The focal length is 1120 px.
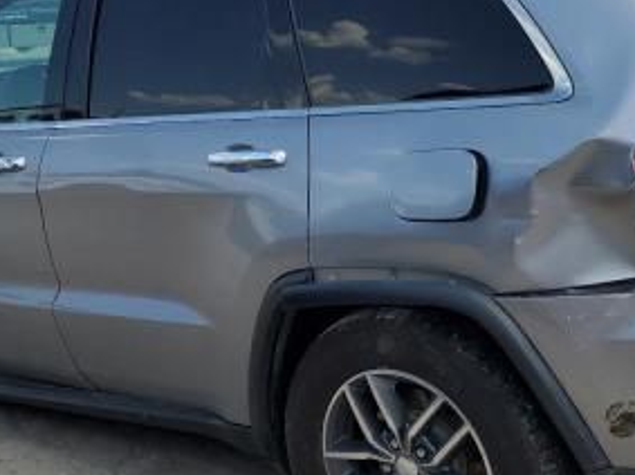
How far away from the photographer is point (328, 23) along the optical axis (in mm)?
3014

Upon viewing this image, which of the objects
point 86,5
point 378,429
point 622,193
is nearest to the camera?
point 622,193

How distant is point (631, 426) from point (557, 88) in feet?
2.56

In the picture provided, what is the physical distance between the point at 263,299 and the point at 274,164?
369mm

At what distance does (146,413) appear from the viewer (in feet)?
11.8

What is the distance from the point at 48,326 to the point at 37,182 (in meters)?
0.48

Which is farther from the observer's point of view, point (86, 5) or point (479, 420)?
point (86, 5)

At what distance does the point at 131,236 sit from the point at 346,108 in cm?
89

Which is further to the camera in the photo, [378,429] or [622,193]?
[378,429]

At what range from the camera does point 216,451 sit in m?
4.08

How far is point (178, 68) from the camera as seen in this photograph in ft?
11.0

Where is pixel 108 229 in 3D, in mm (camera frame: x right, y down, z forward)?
(-641, -24, 3479)

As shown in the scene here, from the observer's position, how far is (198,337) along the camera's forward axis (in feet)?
10.8

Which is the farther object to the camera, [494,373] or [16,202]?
[16,202]

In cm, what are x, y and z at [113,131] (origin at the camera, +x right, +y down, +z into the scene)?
(-62, -33, 346)

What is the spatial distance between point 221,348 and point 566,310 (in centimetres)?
116

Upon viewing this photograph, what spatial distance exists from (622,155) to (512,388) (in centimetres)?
62

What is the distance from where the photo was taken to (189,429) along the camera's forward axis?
349 centimetres

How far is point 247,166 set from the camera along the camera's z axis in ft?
10.0

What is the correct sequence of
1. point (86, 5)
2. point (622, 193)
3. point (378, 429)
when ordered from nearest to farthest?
point (622, 193) → point (378, 429) → point (86, 5)

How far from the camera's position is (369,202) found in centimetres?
277

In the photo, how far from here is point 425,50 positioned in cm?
278

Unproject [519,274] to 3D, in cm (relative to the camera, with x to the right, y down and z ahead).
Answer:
(46, 8, 252)
